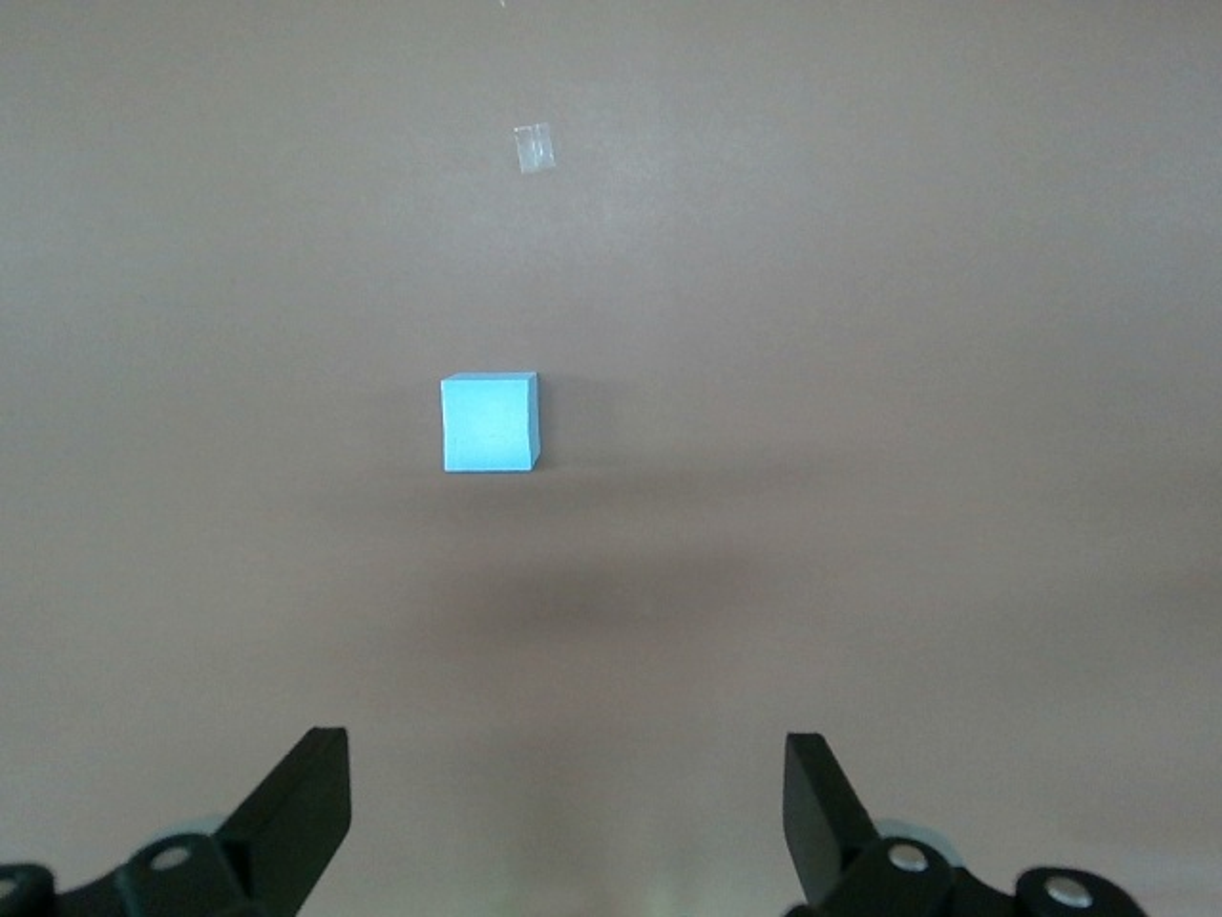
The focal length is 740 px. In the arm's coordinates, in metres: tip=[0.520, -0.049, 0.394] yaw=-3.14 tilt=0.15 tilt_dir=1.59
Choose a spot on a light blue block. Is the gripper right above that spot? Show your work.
Light blue block: pixel (489, 409)
Going straight down, the gripper lands at: (601, 423)
Error right in the picture ~ -0.071 m
Error up in the picture ~ 0.022 m
Picture right, in the arm's axes = (cos(yaw), sin(yaw)) = (cos(-3.14), sin(-3.14)) = (-1.000, -0.002)
Picture up, in the arm's axes = (-sin(yaw), cos(yaw)) = (0.002, -1.000)
Move = error right * picture right + error up * picture up = -0.071 * (-1.000, -0.002) + 0.022 * (0.002, -1.000) = (0.071, -0.022) m
Target = tip + move = (0.520, -0.049) + (0.071, -0.022) = (0.591, -0.071) m
Distance to move = sqrt(0.071**2 + (-0.022)**2) = 0.074 m
Lined up (within 0.02 m)? 0.074 >= 0.02, so no
